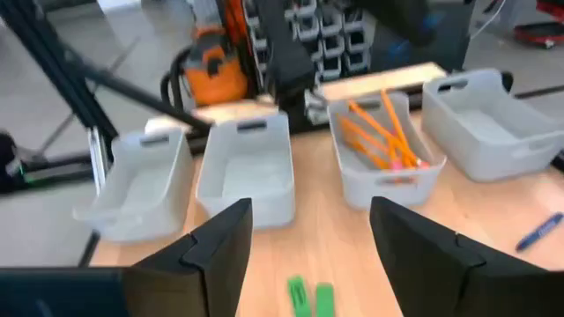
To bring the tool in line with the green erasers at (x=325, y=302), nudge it right.
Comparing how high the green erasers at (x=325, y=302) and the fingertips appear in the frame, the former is lower.
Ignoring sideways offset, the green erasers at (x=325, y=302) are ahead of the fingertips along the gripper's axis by 15.5cm.
